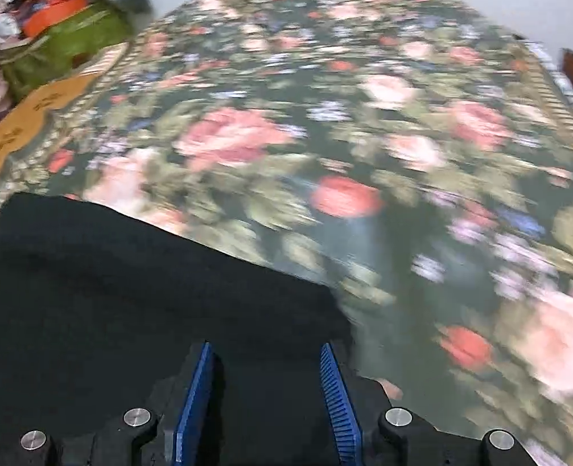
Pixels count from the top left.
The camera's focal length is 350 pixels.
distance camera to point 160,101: 25.1cm
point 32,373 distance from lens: 11.7cm
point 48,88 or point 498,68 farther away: point 48,88
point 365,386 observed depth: 8.8cm
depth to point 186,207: 17.3cm
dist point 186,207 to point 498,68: 42.9cm
